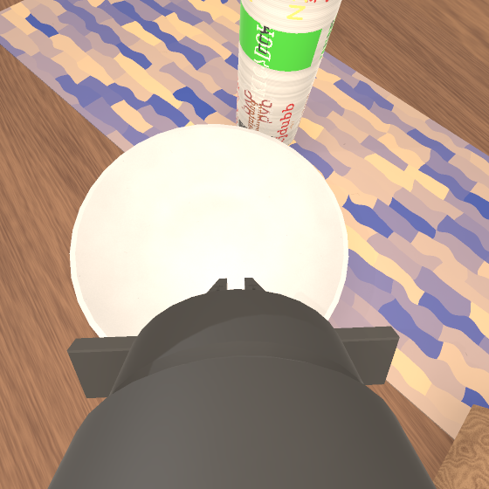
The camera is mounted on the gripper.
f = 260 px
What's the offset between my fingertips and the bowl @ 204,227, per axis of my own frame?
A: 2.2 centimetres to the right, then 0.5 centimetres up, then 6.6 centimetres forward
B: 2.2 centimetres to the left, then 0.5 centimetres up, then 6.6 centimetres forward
B
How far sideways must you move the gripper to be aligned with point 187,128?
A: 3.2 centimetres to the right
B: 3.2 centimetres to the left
B
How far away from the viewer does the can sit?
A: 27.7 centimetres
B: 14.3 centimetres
B
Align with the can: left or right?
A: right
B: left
A
